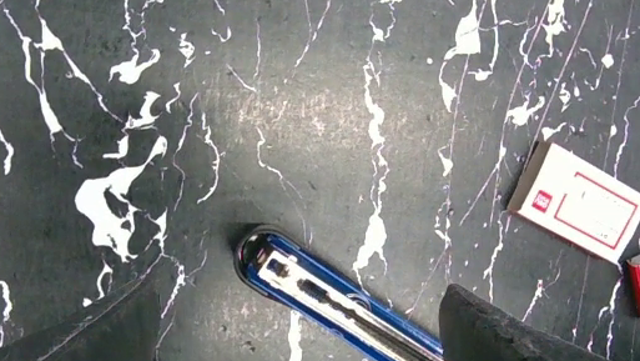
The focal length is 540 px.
1. width of the red-and-white box at [568, 197]?
[A] 54 mm [B] 27 mm [C] 39 mm
C
2. please estimate depth for the red-and-white box at [568, 197]
[A] 179 mm [B] 274 mm [C] 420 mm
B
